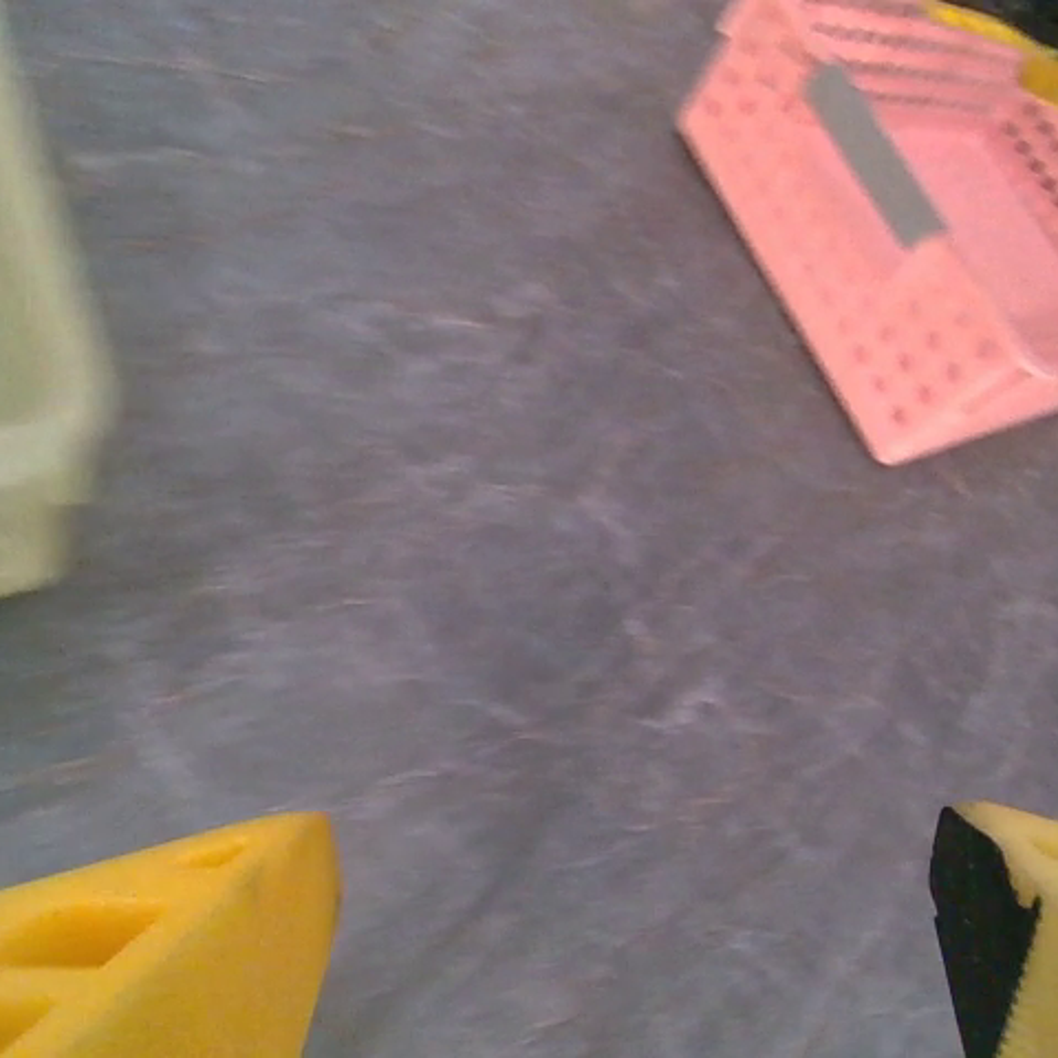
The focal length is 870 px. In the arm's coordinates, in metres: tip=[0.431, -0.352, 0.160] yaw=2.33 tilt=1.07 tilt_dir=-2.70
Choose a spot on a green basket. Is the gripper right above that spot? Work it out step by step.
Green basket: at (1, 549)
Going straight down, the gripper lands at: (337, 952)
Offset right in the picture ≈ -0.086 m
Offset up in the picture ≈ 0.066 m
Picture right, in the arm's axes = (cos(yaw), sin(yaw)) = (cos(2.33), sin(2.33)) = (-0.688, 0.725)
Picture up, in the arm's axes = (-sin(yaw), cos(yaw)) = (-0.725, -0.688)
Move = offset right × picture right + offset up × picture up = -0.086 × (-0.688, 0.725) + 0.066 × (-0.725, -0.688) = (0.011, -0.108) m
Goal = tip + move = (0.431, -0.352) + (0.011, -0.108) = (0.442, -0.460) m
Length of the move = √(0.011² + (-0.108)²) = 0.109 m
Lined up (within 0.02 m)? 0.109 ≥ 0.02, so no
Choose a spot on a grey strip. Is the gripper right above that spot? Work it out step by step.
Grey strip: at (843, 111)
Going straight down, the gripper lands at: (337, 952)
Offset right in the picture ≈ 0.121 m
Offset up in the picture ≈ 0.283 m
Picture right, in the arm's axes = (cos(yaw), sin(yaw)) = (cos(2.33), sin(2.33)) = (-0.688, 0.725)
Picture up, in the arm's axes = (-sin(yaw), cos(yaw)) = (-0.725, -0.688)
Move = offset right × picture right + offset up × picture up = 0.121 × (-0.688, 0.725) + 0.283 × (-0.725, -0.688) = (-0.288, -0.107) m
Goal = tip + move = (0.431, -0.352) + (-0.288, -0.107) = (0.143, -0.459) m
Length of the move = √((-0.288)² + (-0.107)²) = 0.307 m
Lined up (within 0.02 m)? 0.307 ≥ 0.02, so no
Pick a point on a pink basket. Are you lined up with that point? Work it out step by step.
Pink basket: at (946, 274)
Going straight down, the gripper lands at: (337, 952)
Offset right in the picture ≈ 0.160 m
Offset up in the picture ≈ 0.219 m
Picture right, in the arm's axes = (cos(yaw), sin(yaw)) = (cos(2.33), sin(2.33)) = (-0.688, 0.725)
Picture up, in the arm's axes = (-sin(yaw), cos(yaw)) = (-0.725, -0.688)
Move = offset right × picture right + offset up × picture up = 0.160 × (-0.688, 0.725) + 0.219 × (-0.725, -0.688) = (-0.269, -0.035) m
Goal = tip + move = (0.431, -0.352) + (-0.269, -0.035) = (0.162, -0.387) m
Length of the move = √((-0.269)² + (-0.035)²) = 0.271 m
Lined up (within 0.02 m)? 0.271 ≥ 0.02, so no
